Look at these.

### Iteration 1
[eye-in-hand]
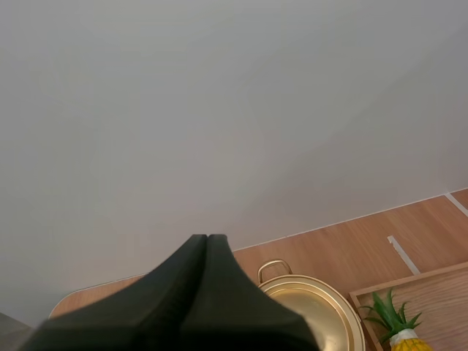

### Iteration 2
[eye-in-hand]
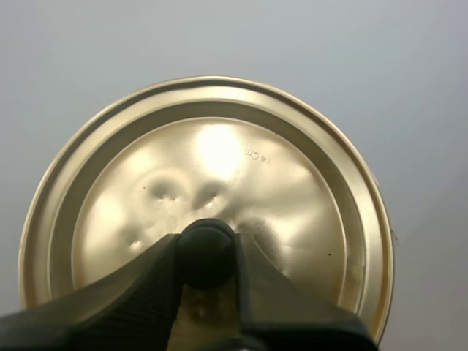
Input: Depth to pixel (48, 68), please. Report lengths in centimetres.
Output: 34.2 centimetres
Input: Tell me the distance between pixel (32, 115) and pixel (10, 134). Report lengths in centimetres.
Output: 3.5 centimetres
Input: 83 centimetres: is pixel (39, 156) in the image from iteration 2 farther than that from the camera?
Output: No
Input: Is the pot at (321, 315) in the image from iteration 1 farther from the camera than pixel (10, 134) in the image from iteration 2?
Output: Yes
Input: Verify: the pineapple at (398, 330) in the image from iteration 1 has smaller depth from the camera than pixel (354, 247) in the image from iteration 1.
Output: Yes
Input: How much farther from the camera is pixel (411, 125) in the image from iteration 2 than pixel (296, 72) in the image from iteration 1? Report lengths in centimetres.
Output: 6.5 centimetres
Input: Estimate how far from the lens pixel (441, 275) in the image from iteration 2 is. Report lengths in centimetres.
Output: 46.4 centimetres
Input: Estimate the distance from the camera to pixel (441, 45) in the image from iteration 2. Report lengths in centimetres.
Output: 39.7 centimetres
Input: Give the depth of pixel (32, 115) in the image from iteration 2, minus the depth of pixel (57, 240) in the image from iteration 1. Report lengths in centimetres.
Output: -11.9 centimetres
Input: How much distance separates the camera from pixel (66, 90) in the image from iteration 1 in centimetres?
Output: 30.3 centimetres
